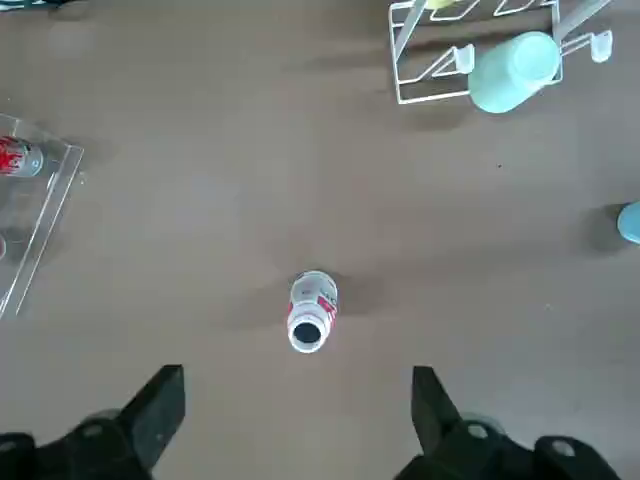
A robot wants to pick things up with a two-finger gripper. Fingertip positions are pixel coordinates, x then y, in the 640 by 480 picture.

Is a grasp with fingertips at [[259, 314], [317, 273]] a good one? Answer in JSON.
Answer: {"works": false, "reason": "misses"}

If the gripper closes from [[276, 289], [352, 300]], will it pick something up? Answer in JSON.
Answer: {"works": false, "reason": "misses"}

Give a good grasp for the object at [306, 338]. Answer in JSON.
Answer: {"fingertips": [[271, 316], [346, 331]]}

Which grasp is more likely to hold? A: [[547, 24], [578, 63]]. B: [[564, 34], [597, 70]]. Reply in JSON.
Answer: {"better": "B", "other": "finger_hits_object"}

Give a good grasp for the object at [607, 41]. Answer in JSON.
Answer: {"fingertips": [[567, 31], [589, 78]]}

